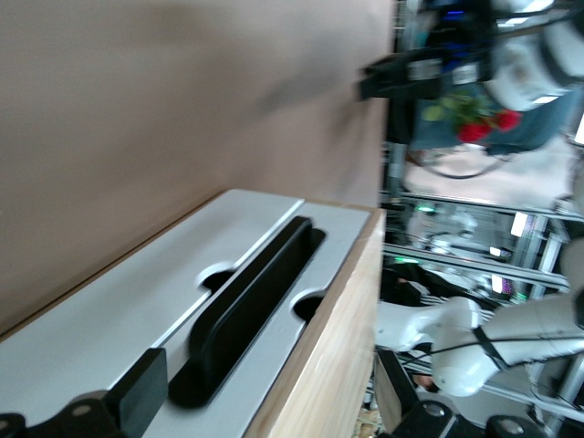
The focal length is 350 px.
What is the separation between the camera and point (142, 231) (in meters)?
0.352

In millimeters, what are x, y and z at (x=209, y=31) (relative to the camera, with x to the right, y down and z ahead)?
(-96, -214, 393)

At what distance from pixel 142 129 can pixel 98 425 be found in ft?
0.949

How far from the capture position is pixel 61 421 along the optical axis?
9.9cm

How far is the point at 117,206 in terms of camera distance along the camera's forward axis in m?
0.319

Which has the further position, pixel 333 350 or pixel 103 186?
pixel 103 186

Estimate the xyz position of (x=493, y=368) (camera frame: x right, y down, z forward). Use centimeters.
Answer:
(42.1, 30.8, 74.4)

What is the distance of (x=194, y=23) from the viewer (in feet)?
1.215

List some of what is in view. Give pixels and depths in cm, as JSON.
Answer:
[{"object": "handle", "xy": [247, 311], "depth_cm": 23.0}]

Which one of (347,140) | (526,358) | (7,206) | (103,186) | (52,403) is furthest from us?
(347,140)

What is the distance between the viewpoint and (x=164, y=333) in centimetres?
24.6

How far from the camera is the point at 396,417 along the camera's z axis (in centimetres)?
11.6

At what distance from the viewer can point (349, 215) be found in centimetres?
39.0

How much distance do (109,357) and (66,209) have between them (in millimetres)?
123

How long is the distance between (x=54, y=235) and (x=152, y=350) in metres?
0.185

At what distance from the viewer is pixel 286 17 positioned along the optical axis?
54.7 centimetres

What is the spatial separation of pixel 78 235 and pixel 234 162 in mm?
234

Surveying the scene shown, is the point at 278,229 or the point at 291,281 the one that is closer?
the point at 291,281
